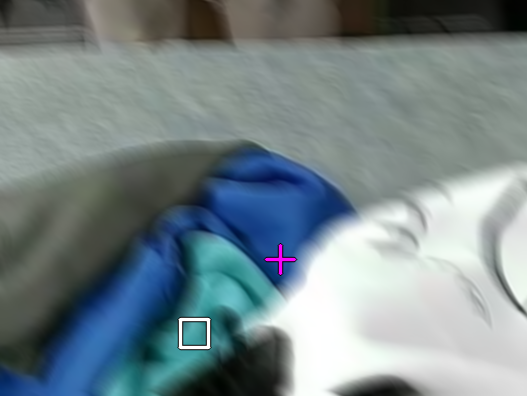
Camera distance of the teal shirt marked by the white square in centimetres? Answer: 33.8 centimetres.
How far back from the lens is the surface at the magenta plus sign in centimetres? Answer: 36.4 centimetres.
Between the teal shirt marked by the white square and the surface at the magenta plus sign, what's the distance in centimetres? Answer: 6.0 centimetres.
